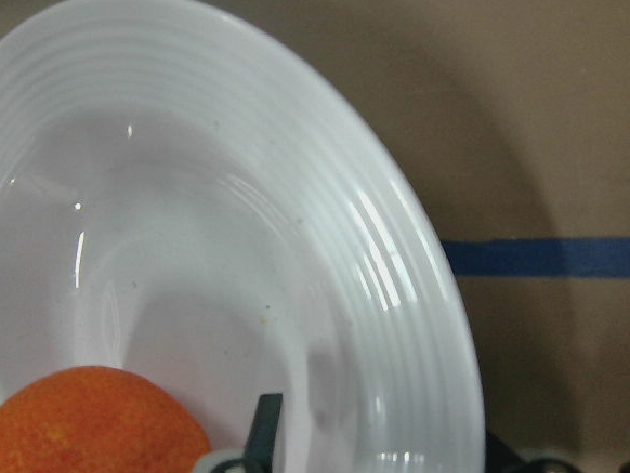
Tell me how far into the scene the surface at column 284, row 283 sits, measured from the camera. Roughly is fine. The surface at column 284, row 283 sits about 6 in away.
Tell me how far into the scene the surface at column 416, row 307 sits, measured from the camera. Roughly is fine. The surface at column 416, row 307 sits about 4 in away.
Tell me how far into the scene the surface at column 365, row 4 sits, measured from the camera. Roughly is fine. The surface at column 365, row 4 sits about 5 in away.
Tell me how far into the scene the surface at column 622, row 50 sits, measured from the camera. Roughly is fine. The surface at column 622, row 50 sits about 4 in away.
Tell me how far into the scene the surface at column 537, row 58 sits, measured from the camera. Roughly is fine. The surface at column 537, row 58 sits about 5 in away.
Tell me how far into the scene the surface at column 613, row 345 sits, measured from the camera. Roughly is fine. The surface at column 613, row 345 sits about 5 in away.
Depth reading at the surface at column 315, row 153? Roughly is fine. 5 in, roughly.
Could you work out the distance between the surface at column 416, row 307 and the surface at column 622, row 50? Roughly is fine. Estimated: 3 in.
